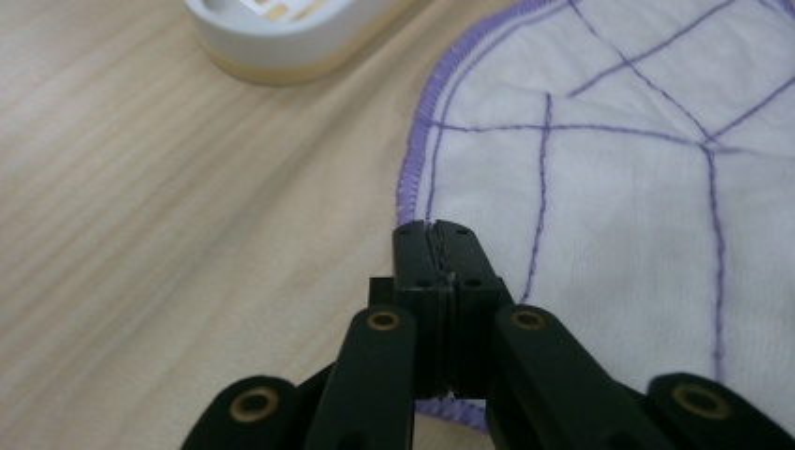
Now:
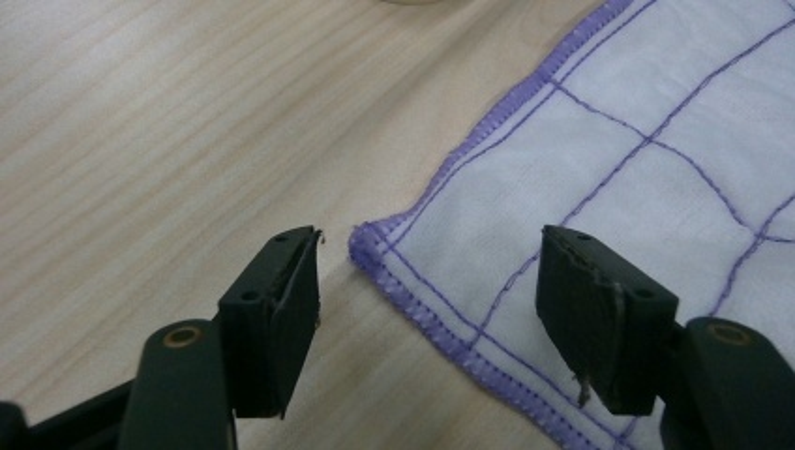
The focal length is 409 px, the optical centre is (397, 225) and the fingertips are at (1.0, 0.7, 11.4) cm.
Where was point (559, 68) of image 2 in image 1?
[434, 110]
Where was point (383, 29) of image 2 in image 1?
[260, 114]
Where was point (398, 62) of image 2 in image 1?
[278, 148]
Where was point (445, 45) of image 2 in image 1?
[323, 126]
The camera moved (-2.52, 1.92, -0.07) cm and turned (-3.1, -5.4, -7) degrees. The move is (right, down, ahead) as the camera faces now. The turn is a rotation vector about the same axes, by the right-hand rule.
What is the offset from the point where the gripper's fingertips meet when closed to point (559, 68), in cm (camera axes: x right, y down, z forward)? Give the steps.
Match in image 1: (434, 110)
Lens distortion: small
Corrected for the turn = (434, 110) rotated by (3.1, 5.4, 7) degrees = (490, 92)
Shift in x = 490 - 559 = -69 px
Pixels from centre = 490 - 397 = 93 px
Depth = (focal length · move right - pixels from centre · move ahead) / shift = (409 · (-2.52) - 93 · (-0.07)) / (-69) = (-1030.68 - (-6.51)) / (-69) = -1024.17 / (-69) = 14.8 cm
Right of the camera = (x - centre x) · depth / focal length = (559 - 397) · 14.8 / 409 = 5.9 cm
Down from the camera = (y - centre y) · depth / focal length = (68 - 225) · 14.8 / 409 = -5.7 cm
Offset = (right, down, depth) - fingertips = (5.9, -5.7, 14.8) - (1.0, 0.7, 11.4) = (4.9, -6.4, 3.4) cm
Would the fingertips close on that exact spot? no
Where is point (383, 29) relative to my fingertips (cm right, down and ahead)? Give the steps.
Match in image 1: (260, 114)
Lens distortion: small
Corrected for the turn = (260, 114) rotated by (3.1, 5.4, 7) degrees = (315, 79)
Shift in x = 315 - 383 = -68 px
Pixels from centre = 315 - 397 = -82 px
Depth = (focal length · move right - pixels from centre · move ahead) / shift = (409 · (-2.52) - (-82) · (-0.07)) / (-68) = (-1030.68 - 5.74) / (-68) = -1036.42 / (-68) = 15.2 cm
Right of the camera = (x - centre x) · depth / focal length = (383 - 397) · 15.2 / 409 = -0.5 cm
Down from the camera = (y - centre y) · depth / focal length = (29 - 225) · 15.2 / 409 = -7.3 cm
Offset = (right, down, depth) - fingertips = (-0.5, -7.3, 15.2) - (1.0, 0.7, 11.4) = (-1.5, -8.0, 3.8) cm
Would the fingertips close on that exact spot? no
